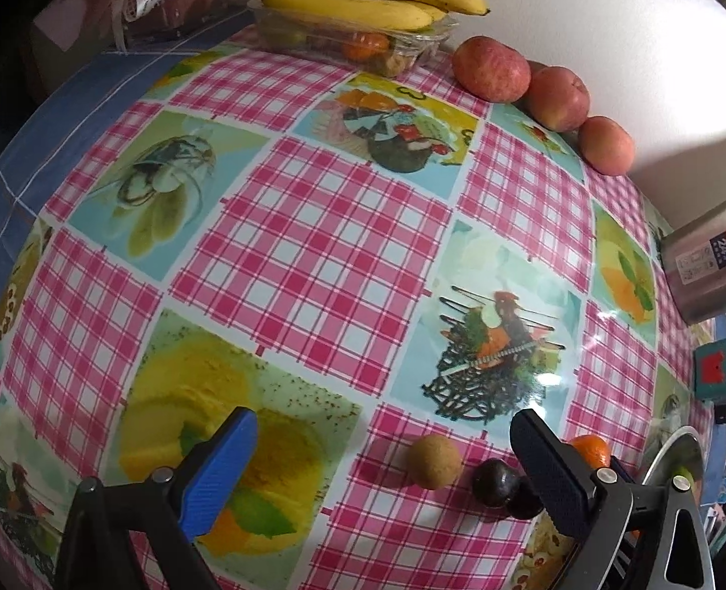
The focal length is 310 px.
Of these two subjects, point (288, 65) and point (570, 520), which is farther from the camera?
point (288, 65)

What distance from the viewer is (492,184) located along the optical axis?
20.1 centimetres

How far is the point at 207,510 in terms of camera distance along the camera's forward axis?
0.206 feet

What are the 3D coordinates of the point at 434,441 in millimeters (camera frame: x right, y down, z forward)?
(31, 65, 123)

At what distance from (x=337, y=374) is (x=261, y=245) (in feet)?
0.257

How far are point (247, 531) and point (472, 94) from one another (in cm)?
38.5

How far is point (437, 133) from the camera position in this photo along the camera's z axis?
0.684ft

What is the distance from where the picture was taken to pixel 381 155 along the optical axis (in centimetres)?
19.0

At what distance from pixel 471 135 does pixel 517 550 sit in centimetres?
30.5

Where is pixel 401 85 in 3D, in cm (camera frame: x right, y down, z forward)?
(3.0, -18.8, 22.7)

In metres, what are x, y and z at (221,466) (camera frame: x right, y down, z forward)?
(-0.044, 0.051, 0.076)

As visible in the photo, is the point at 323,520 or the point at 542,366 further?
the point at 542,366

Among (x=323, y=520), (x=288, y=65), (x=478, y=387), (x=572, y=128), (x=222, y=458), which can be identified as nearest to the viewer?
(x=222, y=458)

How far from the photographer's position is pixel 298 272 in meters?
0.156

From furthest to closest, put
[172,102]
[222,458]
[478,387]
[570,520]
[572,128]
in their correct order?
[572,128] > [172,102] > [478,387] > [222,458] > [570,520]

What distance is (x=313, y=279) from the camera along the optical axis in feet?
0.514

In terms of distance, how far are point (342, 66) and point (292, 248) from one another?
197mm

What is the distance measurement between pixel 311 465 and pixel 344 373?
48mm

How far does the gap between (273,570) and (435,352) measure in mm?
146

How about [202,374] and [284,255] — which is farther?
[284,255]

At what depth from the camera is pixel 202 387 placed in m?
0.129

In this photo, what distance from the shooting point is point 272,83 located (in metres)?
0.200

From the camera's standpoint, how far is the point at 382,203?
17.8 centimetres
